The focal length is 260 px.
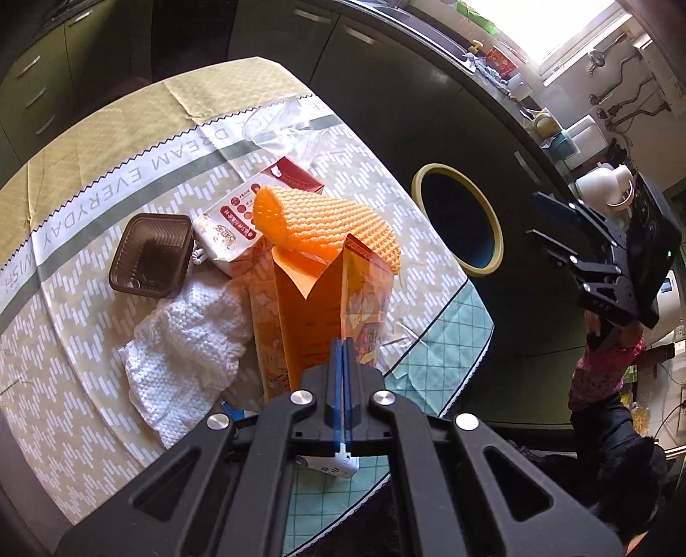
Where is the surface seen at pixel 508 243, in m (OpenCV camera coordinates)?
(0.636, -0.145, 0.846)

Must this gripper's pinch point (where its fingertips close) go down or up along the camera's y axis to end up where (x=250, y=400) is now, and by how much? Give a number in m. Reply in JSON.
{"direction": "down", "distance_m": 0.061}

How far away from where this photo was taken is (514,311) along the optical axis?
114.0cm

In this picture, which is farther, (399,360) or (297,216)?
(399,360)

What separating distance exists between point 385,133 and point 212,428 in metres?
0.887

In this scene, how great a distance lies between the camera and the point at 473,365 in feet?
0.934

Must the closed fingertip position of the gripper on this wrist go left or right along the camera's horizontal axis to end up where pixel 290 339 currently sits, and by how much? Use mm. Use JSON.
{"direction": "left", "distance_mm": 26}

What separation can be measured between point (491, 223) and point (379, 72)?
0.524 metres

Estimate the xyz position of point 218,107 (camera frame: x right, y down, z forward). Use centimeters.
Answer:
(-15.4, -22.0, 25.5)

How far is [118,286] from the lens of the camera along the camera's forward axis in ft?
0.484

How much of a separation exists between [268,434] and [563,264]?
23.6 centimetres

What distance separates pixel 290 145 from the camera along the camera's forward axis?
276 millimetres

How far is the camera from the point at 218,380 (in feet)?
0.554

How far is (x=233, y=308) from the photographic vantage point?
183mm

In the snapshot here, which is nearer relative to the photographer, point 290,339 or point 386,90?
point 290,339

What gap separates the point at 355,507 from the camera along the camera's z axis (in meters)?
0.185

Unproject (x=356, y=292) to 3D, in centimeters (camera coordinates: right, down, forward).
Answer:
(0.9, 0.6, 14.2)

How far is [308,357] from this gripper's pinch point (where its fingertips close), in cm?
1.8

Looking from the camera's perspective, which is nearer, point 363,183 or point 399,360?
point 399,360

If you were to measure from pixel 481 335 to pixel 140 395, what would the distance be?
1.213 feet

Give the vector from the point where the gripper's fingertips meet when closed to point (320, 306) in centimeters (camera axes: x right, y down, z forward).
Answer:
(-1.0, -2.2, 0.2)

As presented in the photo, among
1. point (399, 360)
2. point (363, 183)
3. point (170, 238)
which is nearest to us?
point (170, 238)

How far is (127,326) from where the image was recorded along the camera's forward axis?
0.540 ft

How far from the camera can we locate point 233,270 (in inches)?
7.40

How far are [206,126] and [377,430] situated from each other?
0.332 m

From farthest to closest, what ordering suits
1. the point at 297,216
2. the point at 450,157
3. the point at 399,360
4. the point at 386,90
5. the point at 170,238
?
the point at 450,157 → the point at 386,90 → the point at 399,360 → the point at 170,238 → the point at 297,216

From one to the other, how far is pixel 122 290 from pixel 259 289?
112mm
